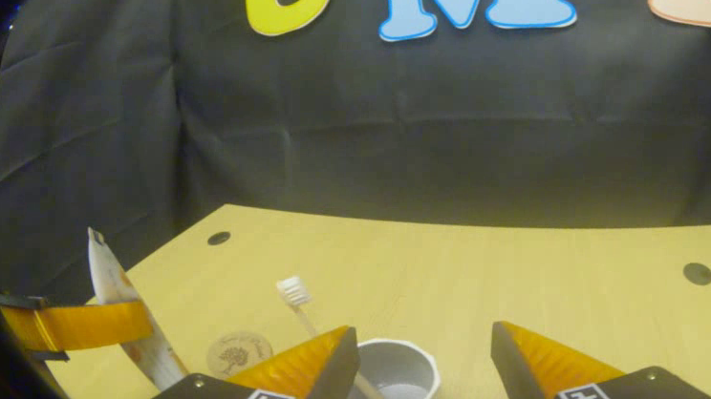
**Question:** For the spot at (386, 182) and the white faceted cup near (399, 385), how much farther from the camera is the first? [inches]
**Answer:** ~16.5 inches

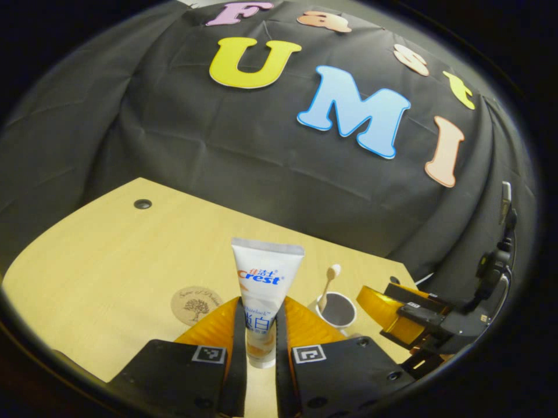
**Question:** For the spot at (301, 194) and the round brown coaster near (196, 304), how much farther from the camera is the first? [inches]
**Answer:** ~17.8 inches

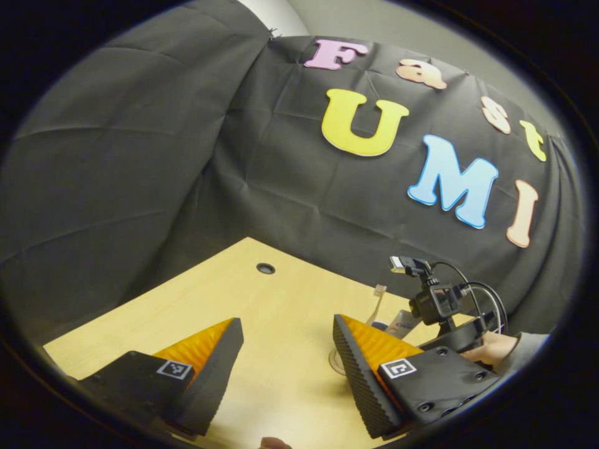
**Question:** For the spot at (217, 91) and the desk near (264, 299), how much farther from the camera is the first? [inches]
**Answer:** ~11.0 inches

